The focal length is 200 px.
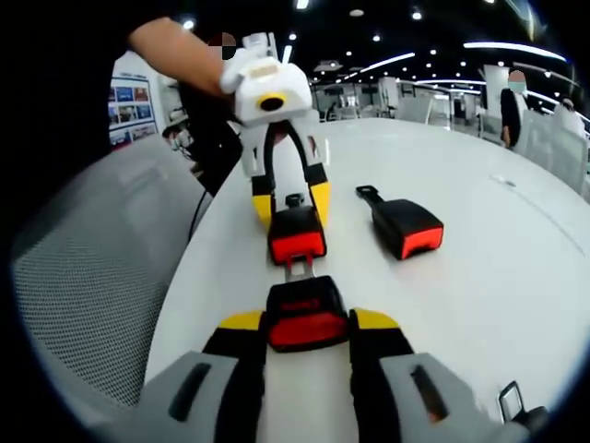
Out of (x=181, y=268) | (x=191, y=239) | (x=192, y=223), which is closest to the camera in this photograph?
(x=181, y=268)

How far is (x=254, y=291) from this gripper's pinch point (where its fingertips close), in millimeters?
52

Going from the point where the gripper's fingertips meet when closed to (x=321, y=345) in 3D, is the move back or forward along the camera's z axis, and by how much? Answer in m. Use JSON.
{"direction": "back", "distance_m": 0.024}

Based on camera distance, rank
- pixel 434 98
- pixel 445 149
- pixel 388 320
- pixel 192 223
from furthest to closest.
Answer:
1. pixel 434 98
2. pixel 445 149
3. pixel 192 223
4. pixel 388 320

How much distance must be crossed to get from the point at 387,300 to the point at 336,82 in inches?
260.69

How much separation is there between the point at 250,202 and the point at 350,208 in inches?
6.34

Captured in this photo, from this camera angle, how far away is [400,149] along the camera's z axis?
447 mm

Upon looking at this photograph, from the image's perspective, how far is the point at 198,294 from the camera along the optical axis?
0.518ft

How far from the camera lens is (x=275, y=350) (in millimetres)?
101

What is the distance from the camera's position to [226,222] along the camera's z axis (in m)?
0.27

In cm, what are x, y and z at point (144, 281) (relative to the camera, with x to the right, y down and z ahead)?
(-18.1, 6.3, 16.6)

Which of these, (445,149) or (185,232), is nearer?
(185,232)

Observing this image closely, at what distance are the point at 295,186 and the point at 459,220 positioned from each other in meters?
0.26

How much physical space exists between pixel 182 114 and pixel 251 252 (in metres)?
2.55

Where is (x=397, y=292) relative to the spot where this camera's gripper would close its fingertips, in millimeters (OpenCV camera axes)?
(69, -13, 3)

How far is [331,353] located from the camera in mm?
100

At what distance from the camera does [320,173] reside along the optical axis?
0.662 ft

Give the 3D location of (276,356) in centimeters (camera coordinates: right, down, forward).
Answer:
(-1.5, 8.2, 10.4)

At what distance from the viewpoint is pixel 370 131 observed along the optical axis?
75.3cm

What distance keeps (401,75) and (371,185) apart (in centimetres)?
668.8

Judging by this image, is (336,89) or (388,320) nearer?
(388,320)

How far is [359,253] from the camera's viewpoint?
172mm

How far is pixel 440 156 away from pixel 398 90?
6249 millimetres

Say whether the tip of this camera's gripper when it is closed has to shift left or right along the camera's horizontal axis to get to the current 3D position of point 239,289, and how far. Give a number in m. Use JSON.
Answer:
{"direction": "left", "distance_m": 0.058}

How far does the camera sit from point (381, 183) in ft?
0.95

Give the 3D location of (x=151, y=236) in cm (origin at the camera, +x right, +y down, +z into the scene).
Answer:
(-19.9, 1.3, 20.5)

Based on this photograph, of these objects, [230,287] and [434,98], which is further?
[434,98]
